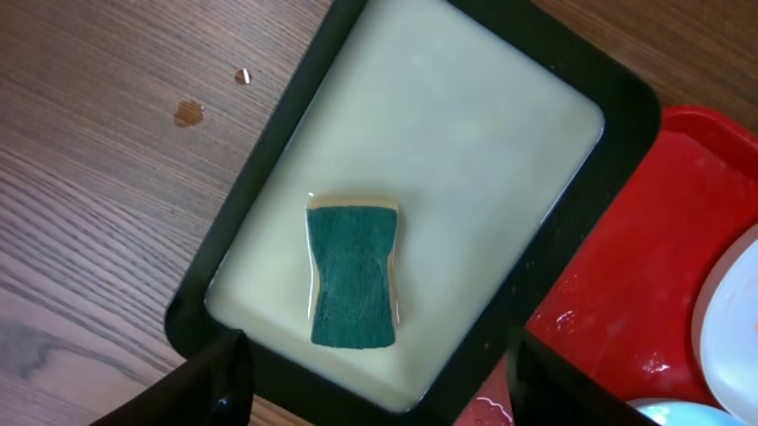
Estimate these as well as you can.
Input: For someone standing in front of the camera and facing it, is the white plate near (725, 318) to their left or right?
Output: left
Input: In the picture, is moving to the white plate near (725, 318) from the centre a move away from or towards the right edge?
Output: towards
